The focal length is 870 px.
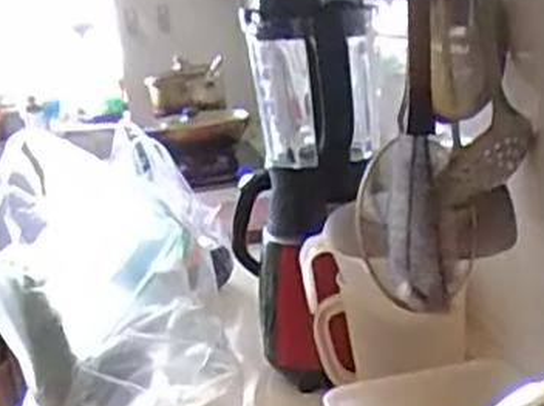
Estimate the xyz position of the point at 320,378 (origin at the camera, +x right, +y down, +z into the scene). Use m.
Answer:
(0.055, 0.200, 0.980)

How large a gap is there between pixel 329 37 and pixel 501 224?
0.27 meters

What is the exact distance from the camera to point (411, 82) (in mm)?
674

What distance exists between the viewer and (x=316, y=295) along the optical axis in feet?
2.99

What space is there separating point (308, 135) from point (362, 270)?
0.18 m

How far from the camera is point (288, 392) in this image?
40.13 inches

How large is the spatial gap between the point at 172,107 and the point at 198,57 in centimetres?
17.0

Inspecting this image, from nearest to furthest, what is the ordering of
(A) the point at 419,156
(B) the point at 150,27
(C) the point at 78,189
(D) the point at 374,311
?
(A) the point at 419,156
(D) the point at 374,311
(C) the point at 78,189
(B) the point at 150,27

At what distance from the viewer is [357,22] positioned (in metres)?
0.95

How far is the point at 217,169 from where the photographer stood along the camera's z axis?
2380mm

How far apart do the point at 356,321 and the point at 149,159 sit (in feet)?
1.93

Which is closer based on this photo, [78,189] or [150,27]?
[78,189]

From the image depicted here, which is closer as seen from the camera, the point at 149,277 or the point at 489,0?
the point at 489,0

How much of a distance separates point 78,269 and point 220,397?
1.032 feet

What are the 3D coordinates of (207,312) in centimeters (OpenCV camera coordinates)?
(-8.8, 15.1, 120.2)

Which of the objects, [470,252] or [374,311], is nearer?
[470,252]

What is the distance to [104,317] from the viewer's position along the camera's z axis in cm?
120.9

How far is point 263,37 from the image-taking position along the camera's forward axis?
3.216ft

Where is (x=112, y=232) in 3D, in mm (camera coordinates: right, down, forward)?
(-207, 38, 1142)

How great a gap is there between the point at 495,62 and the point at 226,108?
1810 millimetres

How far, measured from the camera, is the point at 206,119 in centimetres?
235.8

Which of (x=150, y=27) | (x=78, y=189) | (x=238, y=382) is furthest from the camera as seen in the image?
(x=150, y=27)

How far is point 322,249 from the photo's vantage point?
88.9 cm
